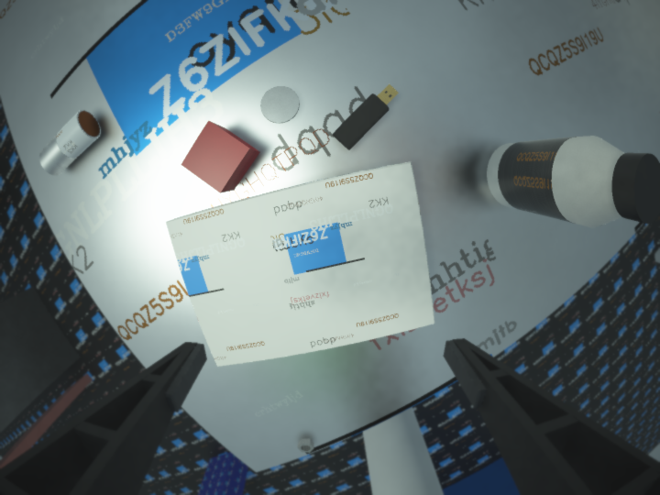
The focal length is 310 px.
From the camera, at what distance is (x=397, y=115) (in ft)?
0.60

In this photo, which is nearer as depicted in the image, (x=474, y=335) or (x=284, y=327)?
(x=284, y=327)

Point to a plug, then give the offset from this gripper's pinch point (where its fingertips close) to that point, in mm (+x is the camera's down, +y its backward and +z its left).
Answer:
(364, 117), offset (-110, -82, -22)

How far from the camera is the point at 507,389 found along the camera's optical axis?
6.9cm

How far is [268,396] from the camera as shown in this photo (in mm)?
230

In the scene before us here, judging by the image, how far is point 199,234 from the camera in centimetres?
17.5

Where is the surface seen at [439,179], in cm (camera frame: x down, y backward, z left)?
(-4.5, -19.4, -7.2)

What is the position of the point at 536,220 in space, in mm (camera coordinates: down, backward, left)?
(-21, -202, -157)

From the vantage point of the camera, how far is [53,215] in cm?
19.0

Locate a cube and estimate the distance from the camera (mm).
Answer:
(219,158), 159 mm

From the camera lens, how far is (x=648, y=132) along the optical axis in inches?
7.23

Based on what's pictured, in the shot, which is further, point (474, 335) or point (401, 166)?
point (474, 335)

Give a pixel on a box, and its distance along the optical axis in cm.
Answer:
(307, 266), 18.1 cm

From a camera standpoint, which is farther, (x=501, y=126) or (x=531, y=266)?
(x=531, y=266)

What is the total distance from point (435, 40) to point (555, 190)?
0.418ft

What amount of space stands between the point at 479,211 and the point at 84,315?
4.962 feet

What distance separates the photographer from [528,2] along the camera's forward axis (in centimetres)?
16.0

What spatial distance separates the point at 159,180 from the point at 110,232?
0.06m

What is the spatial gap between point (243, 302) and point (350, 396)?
12.0cm

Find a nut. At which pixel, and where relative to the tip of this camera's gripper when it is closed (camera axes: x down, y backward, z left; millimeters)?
(305, 445), offset (147, -152, 21)

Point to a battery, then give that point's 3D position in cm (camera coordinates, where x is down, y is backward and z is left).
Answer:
[70, 142], at (-7.3, -15.6, 18.0)

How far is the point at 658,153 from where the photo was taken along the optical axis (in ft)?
0.62

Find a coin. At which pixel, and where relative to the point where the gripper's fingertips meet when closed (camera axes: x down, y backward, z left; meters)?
(280,104), offset (-0.121, -0.086, 0.029)
